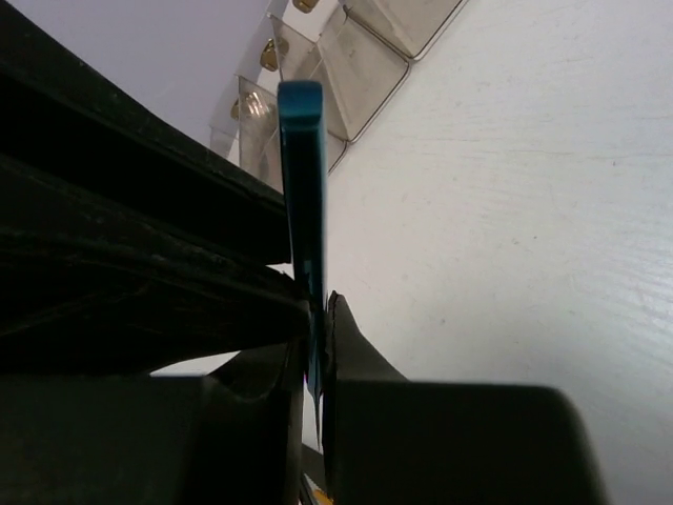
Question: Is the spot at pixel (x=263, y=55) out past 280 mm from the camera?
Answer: yes

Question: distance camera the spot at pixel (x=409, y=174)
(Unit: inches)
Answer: Estimated at 10.3 in.

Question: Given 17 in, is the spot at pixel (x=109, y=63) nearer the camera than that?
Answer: no

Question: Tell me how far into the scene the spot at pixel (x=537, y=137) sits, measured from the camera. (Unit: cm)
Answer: Roughly 19.1 cm from the viewpoint.

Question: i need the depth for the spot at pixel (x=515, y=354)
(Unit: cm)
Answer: The depth is 16.7 cm.

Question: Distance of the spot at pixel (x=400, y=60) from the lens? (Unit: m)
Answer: Roughly 0.311 m.

